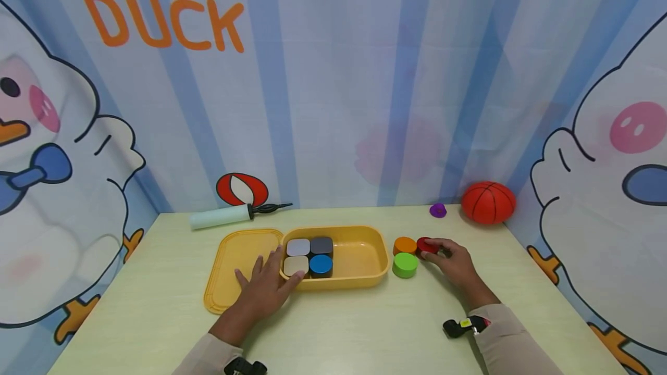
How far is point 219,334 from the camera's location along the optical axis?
44.3cm

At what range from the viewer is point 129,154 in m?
0.65

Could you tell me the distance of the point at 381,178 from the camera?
76.2 cm

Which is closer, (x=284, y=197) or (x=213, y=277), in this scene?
(x=213, y=277)

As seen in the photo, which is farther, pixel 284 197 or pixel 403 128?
pixel 284 197

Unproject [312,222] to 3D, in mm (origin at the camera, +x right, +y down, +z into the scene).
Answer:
(-64, 108, 767)

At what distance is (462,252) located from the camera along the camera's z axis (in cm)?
58.6

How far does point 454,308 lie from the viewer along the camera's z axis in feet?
1.86

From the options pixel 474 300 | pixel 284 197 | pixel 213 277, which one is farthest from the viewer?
pixel 284 197

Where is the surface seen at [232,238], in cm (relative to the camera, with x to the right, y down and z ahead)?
(-26.6, 14.7, 70.1)

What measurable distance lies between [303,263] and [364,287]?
0.484 feet

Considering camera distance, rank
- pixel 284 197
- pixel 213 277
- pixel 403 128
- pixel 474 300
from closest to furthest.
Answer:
pixel 474 300, pixel 213 277, pixel 403 128, pixel 284 197

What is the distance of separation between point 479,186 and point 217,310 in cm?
71.1

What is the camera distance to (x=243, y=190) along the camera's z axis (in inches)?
29.61

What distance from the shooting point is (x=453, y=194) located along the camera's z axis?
82.2 centimetres

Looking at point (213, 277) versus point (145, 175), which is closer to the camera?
point (213, 277)

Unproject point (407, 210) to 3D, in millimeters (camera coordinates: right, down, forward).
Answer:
(223, 77, 825)

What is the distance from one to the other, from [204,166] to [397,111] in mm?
507

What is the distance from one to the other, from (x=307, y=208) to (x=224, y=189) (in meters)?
0.24

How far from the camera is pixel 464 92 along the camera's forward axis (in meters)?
0.63

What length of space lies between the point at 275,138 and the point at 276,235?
0.28 m

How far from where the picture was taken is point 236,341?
451mm

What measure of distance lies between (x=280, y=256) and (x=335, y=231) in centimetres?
15.8
